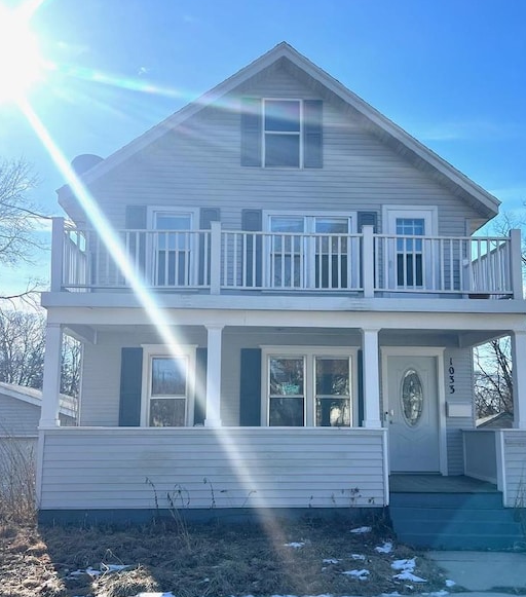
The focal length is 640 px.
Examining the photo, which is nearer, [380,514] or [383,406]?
[380,514]

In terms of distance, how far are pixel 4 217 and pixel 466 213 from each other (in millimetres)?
20996

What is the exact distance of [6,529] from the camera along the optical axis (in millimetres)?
8374

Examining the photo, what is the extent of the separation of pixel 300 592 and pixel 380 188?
762 cm

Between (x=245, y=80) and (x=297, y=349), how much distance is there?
491 centimetres

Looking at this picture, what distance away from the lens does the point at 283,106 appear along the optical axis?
11.9 metres

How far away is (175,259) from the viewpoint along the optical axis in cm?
1003

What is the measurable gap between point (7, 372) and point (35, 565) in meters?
29.8

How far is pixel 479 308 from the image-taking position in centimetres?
939

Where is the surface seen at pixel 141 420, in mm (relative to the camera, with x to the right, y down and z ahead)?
(-2079, 2087, 10837)

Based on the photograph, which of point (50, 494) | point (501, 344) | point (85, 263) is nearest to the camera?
point (50, 494)

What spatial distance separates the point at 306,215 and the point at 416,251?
6.68ft

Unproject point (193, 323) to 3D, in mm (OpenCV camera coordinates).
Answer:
(-1023, 363, 9385)

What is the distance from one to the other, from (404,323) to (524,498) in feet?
9.76

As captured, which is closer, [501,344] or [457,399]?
[457,399]

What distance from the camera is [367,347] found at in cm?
935

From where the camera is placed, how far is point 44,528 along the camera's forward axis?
333 inches

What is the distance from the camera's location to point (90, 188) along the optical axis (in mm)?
11247

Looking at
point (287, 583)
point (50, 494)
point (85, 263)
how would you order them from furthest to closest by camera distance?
1. point (85, 263)
2. point (50, 494)
3. point (287, 583)

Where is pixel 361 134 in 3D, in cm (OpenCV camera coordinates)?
(181, -303, 1180)

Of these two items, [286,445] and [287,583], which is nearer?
[287,583]

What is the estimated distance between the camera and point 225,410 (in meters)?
10.9

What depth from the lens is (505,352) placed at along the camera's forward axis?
31633 millimetres
